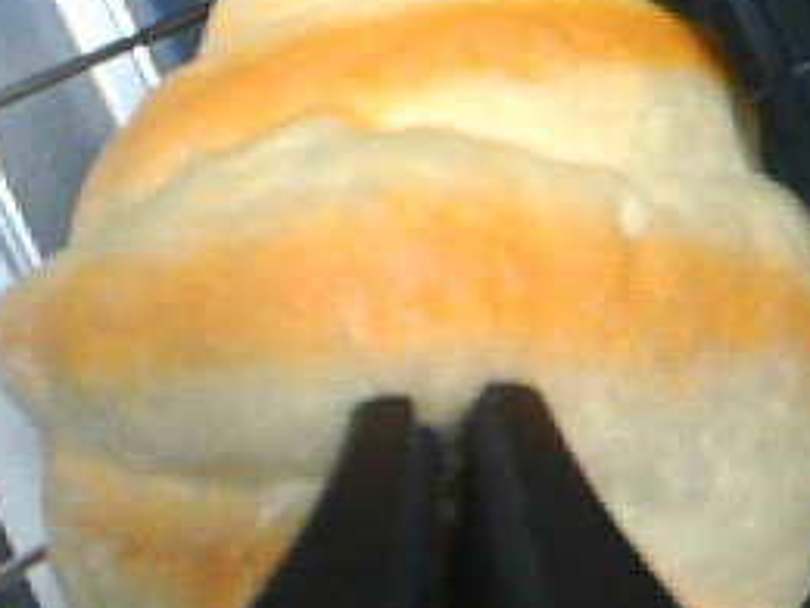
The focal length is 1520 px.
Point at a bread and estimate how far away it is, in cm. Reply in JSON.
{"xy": [443, 166], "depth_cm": 11.5}
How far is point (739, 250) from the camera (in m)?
0.122
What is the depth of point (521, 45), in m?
0.123
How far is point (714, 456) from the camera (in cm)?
11.9
